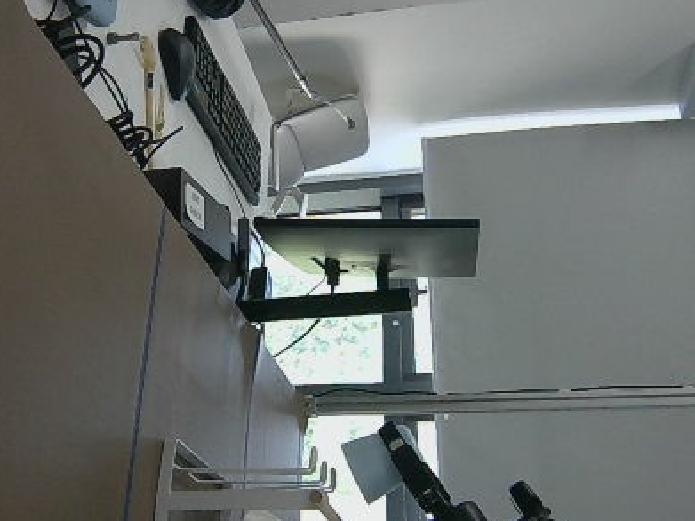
Which is closer: the surface at x=448, y=514, the surface at x=530, y=88?
Answer: The surface at x=448, y=514.
What depth does the camera see the surface at x=642, y=168 at in feet?
Answer: 9.4 feet.
How far away from the viewer does the surface at x=246, y=242 sit in feet?
Answer: 4.7 feet.
Which sits in front relative to the camera, the surface at x=480, y=25 or the surface at x=356, y=413?
Answer: The surface at x=356, y=413.
How far back from the lens is the surface at x=279, y=411 in feet?
Answer: 4.6 feet.
